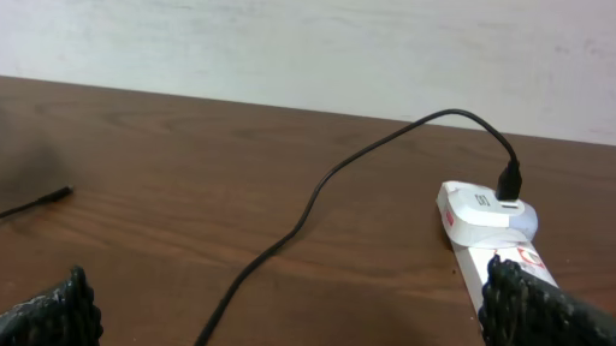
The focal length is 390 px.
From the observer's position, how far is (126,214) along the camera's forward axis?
1.201 ft

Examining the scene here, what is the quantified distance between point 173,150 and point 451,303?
0.35 meters

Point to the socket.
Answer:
(491,222)

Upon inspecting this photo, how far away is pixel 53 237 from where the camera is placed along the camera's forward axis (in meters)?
0.33

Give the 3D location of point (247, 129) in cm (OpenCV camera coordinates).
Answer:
(-8.6, -6.2, 54.2)

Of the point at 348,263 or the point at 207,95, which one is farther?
the point at 207,95

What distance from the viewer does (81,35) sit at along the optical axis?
583 mm

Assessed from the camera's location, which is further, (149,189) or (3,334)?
(149,189)

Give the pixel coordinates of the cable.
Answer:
[297, 222]

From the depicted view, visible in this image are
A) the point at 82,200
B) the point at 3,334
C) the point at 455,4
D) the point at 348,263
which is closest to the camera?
the point at 3,334

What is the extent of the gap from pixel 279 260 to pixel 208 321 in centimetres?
8.2

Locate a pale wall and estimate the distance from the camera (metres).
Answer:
(285, 24), 0.551 metres

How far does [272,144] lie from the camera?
1.676 feet

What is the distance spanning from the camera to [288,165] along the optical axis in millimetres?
470

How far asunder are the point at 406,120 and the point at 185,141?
1.092ft

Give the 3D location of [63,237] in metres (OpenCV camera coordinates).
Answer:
(-0.217, 0.057, 0.331)

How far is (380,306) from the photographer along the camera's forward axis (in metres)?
0.30

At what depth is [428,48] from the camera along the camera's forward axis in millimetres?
556

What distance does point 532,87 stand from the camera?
0.57 meters

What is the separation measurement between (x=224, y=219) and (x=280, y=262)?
0.08 metres
